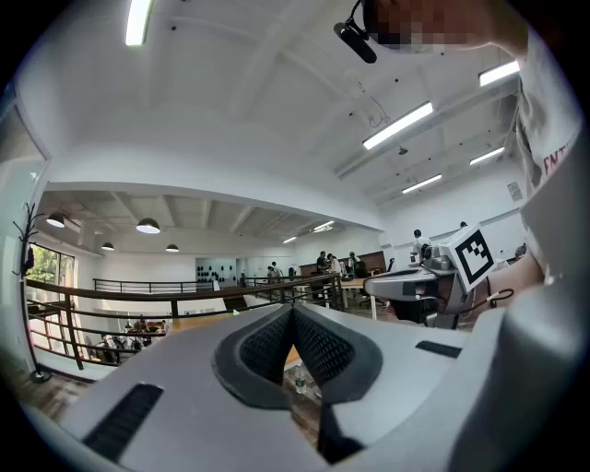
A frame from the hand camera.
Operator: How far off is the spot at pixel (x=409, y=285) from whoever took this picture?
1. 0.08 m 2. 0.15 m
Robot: 2.
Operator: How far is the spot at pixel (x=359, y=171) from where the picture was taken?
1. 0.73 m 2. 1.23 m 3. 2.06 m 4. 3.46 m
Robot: 4.
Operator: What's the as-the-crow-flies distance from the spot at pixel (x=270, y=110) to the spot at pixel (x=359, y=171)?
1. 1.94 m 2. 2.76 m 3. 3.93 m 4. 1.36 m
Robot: 2.
